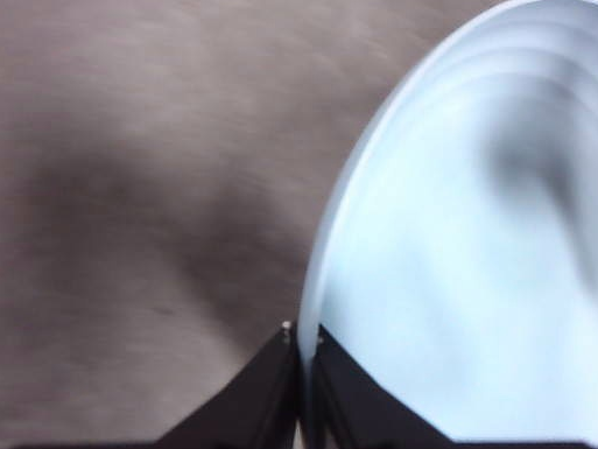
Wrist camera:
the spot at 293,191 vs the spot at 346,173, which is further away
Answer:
The spot at 293,191.
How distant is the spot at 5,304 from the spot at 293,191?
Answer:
0.159 m.
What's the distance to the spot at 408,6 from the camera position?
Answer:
0.380 m.
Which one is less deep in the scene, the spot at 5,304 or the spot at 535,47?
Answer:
The spot at 535,47.
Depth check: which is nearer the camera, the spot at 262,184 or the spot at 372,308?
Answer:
The spot at 372,308.
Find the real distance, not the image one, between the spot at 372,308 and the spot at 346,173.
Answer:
0.049 m.
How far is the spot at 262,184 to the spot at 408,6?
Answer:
0.180 m.
